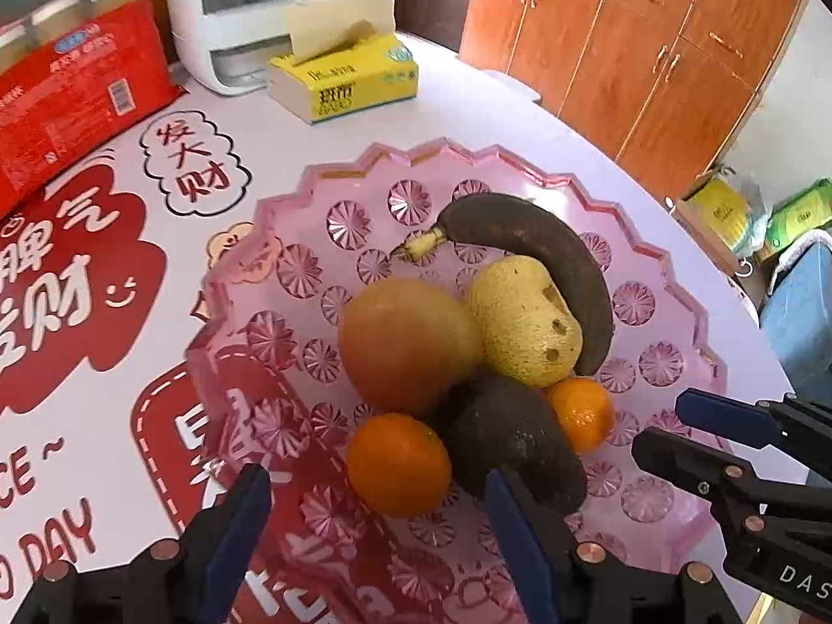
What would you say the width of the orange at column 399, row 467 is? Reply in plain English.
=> Just about 0.044 m.
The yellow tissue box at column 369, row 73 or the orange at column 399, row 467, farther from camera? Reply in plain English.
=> Farther: the yellow tissue box
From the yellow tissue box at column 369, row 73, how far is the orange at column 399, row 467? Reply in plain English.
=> It's about 0.364 m.
